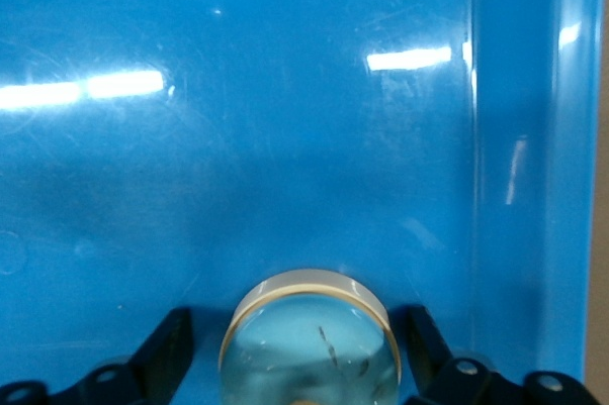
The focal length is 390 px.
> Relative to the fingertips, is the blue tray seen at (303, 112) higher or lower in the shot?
higher
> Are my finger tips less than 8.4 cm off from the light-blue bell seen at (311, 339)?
yes
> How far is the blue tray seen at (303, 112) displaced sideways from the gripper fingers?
right 0.3 cm
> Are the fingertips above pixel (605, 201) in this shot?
no
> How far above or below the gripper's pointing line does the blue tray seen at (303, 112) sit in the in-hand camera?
up 8.4 cm
